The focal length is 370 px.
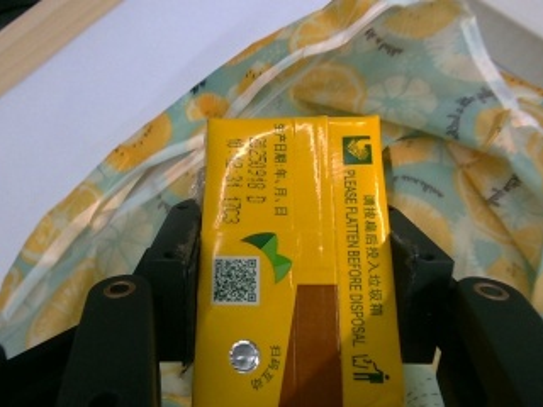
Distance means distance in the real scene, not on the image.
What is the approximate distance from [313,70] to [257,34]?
7.5cm

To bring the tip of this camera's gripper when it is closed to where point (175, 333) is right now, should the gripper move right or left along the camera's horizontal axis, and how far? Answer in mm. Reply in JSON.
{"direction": "left", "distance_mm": 22}

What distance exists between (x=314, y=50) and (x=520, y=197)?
122 mm

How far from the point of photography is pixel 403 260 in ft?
0.260

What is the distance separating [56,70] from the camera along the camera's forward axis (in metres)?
0.272

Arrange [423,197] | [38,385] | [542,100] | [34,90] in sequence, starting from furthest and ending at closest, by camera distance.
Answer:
1. [34,90]
2. [542,100]
3. [423,197]
4. [38,385]

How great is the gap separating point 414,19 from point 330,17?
47mm

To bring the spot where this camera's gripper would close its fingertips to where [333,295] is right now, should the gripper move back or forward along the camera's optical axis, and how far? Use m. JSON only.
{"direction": "back", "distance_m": 0.034}

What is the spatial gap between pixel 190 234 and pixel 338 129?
0.044m

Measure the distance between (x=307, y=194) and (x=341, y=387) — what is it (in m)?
0.042

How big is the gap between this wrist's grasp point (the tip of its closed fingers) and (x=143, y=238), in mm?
108

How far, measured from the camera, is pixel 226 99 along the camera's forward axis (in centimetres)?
21.2

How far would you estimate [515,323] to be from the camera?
63 millimetres

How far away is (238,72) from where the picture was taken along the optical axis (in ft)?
0.678

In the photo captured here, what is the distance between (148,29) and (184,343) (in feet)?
0.896

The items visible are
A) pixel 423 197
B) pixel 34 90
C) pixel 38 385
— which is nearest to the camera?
pixel 38 385

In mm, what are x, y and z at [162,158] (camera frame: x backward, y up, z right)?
(-206, 25, -62)

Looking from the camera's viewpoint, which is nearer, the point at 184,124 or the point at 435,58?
the point at 435,58

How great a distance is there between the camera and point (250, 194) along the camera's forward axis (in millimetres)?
87

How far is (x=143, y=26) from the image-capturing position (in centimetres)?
28.1

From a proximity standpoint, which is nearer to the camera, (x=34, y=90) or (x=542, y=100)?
(x=542, y=100)

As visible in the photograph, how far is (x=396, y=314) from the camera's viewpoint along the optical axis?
80 millimetres

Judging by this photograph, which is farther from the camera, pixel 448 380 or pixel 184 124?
pixel 184 124

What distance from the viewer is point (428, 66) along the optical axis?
19.9 cm

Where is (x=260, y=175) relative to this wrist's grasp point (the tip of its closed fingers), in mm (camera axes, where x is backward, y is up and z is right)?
(25, 14, -5)

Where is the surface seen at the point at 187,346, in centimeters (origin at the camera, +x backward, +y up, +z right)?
(-7.6, -3.0, -1.8)

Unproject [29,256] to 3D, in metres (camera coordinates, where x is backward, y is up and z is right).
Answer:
(-0.175, -0.027, -0.120)
